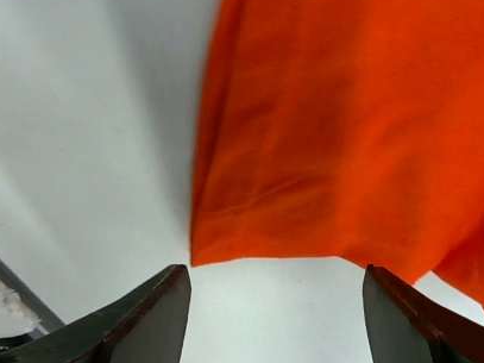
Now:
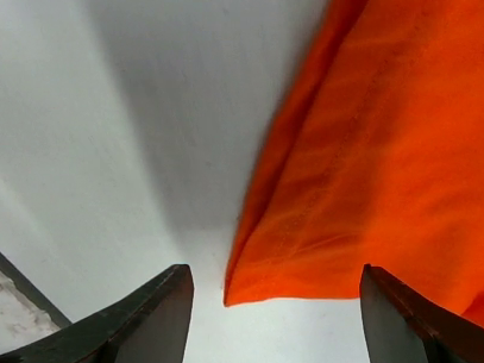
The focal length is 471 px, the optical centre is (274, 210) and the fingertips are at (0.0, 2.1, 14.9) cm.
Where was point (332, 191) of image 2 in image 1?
[280, 121]
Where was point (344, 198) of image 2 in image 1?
[293, 130]
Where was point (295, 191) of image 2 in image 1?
[242, 122]
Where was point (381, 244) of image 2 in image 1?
[340, 185]
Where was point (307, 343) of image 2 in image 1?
[287, 317]
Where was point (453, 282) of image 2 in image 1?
[421, 224]
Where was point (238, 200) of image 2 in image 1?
[190, 141]
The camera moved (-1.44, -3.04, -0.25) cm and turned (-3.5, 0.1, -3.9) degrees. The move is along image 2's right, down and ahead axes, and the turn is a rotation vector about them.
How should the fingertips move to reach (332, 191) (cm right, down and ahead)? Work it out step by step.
Match in image 1: (280, 121)
Lens distortion: small
Without the rotation = (280, 121) rotated by (3.5, -0.1, 3.9) degrees = (286, 91)
Parallax in y = 91 - 191 = -100 px
Pixels from centre = 91 - 210 = -119 px
Depth = (focal length · move down - pixels from centre · move ahead) / parallax = (471 · (-3.04) - (-119) · (-0.25)) / (-100) = (-1431.84 - 29.75) / (-100) = -1461.59 / (-100) = 14.6 cm
Right of the camera = (x - centre x) · depth / focal length = (332 - 274) · 14.6 / 471 = 1.8 cm
Down from the camera = (y - centre y) · depth / focal length = (191 - 210) · 14.6 / 471 = -0.6 cm
Offset = (right, down, depth) - fingertips = (1.8, -0.6, 14.6) - (0.0, 2.1, 14.9) = (1.8, -2.7, -0.3) cm
Is that point where the fingertips would close? no
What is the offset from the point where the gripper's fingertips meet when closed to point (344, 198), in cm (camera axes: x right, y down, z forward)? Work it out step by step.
Match in image 1: (293, 130)
Lens distortion: small
Without the rotation = (293, 130) rotated by (3.5, -0.1, 3.9) degrees = (299, 102)
Parallax in y = 102 - 198 = -96 px
Pixels from centre = 102 - 210 = -108 px
Depth = (focal length · move down - pixels from centre · move ahead) / parallax = (471 · (-3.04) - (-108) · (-0.25)) / (-96) = (-1431.84 - 27) / (-96) = -1458.84 / (-96) = 15.2 cm
Right of the camera = (x - centre x) · depth / focal length = (344 - 274) · 15.2 / 471 = 2.3 cm
Down from the camera = (y - centre y) · depth / focal length = (198 - 210) · 15.2 / 471 = -0.4 cm
Offset = (right, down, depth) - fingertips = (2.3, -0.4, 15.2) - (0.0, 2.1, 14.9) = (2.3, -2.5, 0.3) cm
Is that point where the fingertips would close? no
